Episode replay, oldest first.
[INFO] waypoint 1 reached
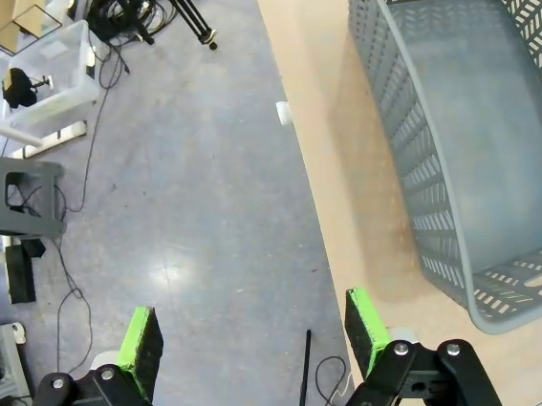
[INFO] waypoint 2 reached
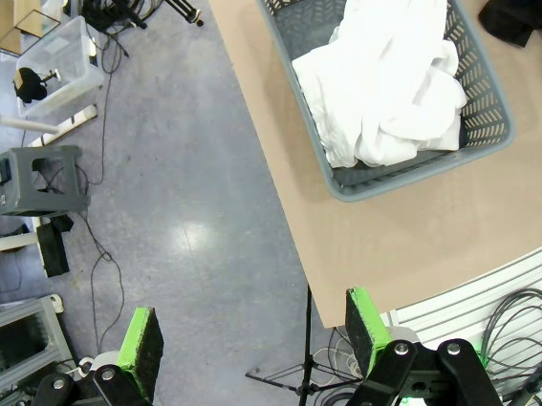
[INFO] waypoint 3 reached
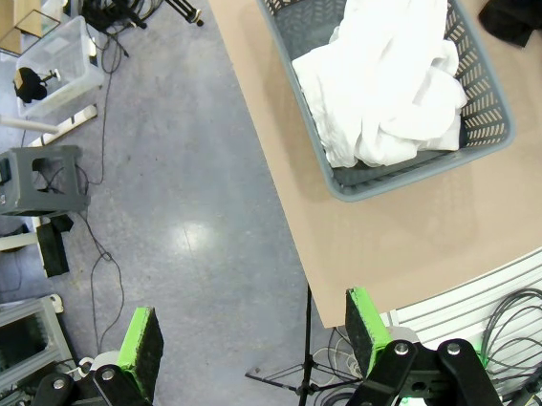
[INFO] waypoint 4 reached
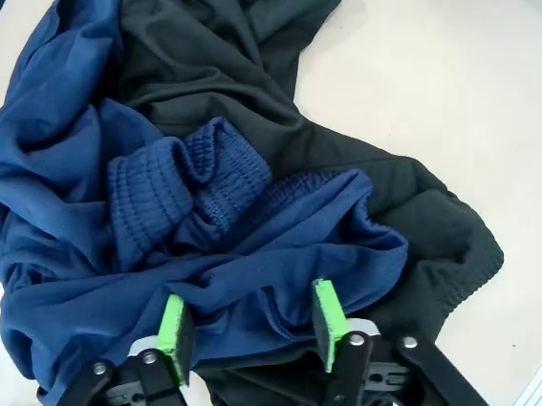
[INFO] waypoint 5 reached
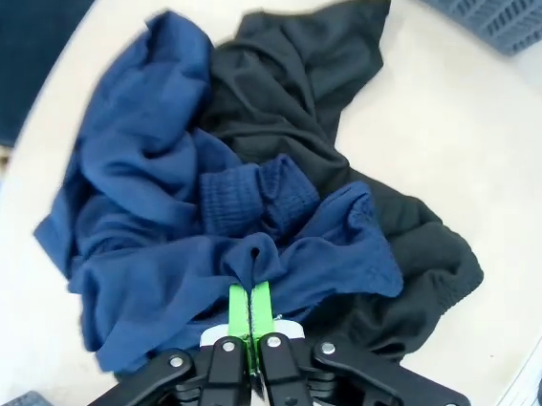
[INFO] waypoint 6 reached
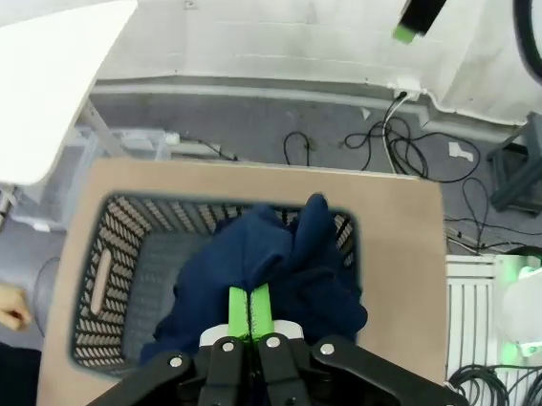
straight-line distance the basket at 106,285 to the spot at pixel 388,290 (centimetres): 38
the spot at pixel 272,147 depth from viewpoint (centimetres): 158
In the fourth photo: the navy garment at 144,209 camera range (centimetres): 15
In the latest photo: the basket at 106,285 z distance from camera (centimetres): 39
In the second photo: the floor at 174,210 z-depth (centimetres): 146
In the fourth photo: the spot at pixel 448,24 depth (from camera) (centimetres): 20
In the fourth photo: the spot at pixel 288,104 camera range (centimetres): 19
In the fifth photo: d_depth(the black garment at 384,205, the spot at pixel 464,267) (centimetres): 4
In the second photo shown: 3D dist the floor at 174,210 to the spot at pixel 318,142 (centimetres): 120
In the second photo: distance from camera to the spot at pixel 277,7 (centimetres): 45
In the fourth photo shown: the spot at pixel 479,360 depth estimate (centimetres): 22
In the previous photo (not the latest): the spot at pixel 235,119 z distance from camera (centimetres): 25
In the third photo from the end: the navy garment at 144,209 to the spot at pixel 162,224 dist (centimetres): 1
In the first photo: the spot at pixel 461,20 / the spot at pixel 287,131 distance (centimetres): 93
